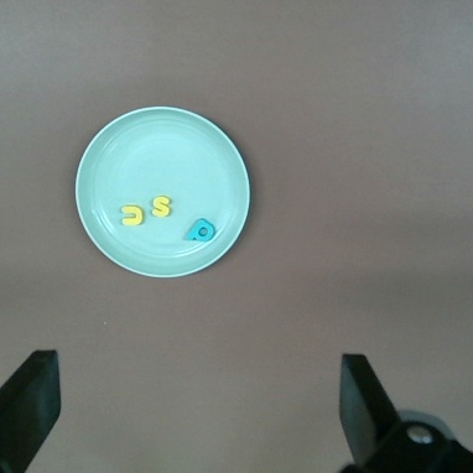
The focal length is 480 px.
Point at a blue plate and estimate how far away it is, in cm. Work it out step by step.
Pixel: (154, 154)
Edges: (76, 191), (249, 191)
Apparent size = 249 - 76 = 173 px
Actual size ≈ 20.0 cm
Distance = focal length * actual size / apparent size = 480 * 20.0 / 173 = 55.5 cm
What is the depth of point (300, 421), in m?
0.63
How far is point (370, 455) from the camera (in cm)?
10.6
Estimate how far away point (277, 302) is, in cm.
59.8
